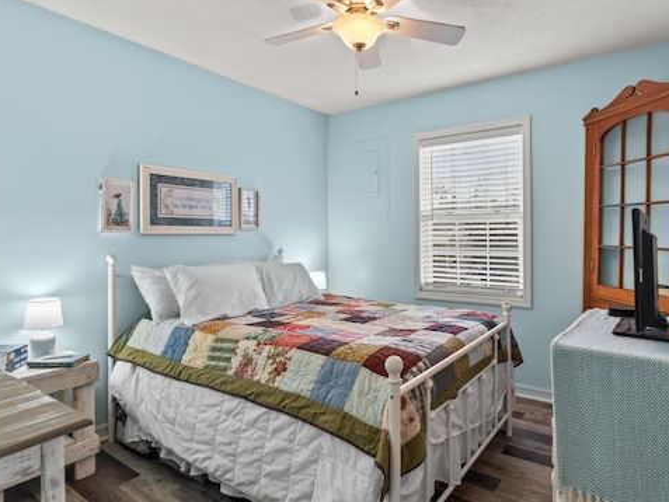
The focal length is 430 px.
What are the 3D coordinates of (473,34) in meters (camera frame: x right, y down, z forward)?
(0.89, -1.39, 2.70)

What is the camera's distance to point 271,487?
75.3 inches

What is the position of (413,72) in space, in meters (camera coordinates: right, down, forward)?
(0.63, -1.40, 3.35)

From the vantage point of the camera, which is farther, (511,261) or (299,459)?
(511,261)

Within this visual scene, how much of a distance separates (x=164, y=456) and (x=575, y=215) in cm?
315

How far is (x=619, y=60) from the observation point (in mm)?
2888

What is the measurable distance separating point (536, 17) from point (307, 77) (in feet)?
5.80

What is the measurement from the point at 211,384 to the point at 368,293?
2332 millimetres

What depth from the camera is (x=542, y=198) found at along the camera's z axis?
327 cm

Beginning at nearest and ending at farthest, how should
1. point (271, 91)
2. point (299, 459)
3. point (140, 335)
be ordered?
point (299, 459) < point (140, 335) < point (271, 91)

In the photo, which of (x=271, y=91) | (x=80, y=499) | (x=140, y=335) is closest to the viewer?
(x=80, y=499)

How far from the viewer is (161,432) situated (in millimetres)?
2426

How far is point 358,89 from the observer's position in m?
3.77

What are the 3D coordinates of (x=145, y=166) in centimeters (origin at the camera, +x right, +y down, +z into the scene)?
(-128, -58, 305)

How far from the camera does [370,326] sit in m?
2.47

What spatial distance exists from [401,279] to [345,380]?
2.38m

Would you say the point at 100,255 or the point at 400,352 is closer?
the point at 400,352

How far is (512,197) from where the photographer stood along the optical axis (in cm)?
345

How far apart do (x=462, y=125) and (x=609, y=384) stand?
2821 mm

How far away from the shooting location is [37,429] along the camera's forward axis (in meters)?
1.08

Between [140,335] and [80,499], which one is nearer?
[80,499]

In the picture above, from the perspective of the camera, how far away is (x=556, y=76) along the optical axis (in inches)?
124

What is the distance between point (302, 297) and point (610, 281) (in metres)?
2.19
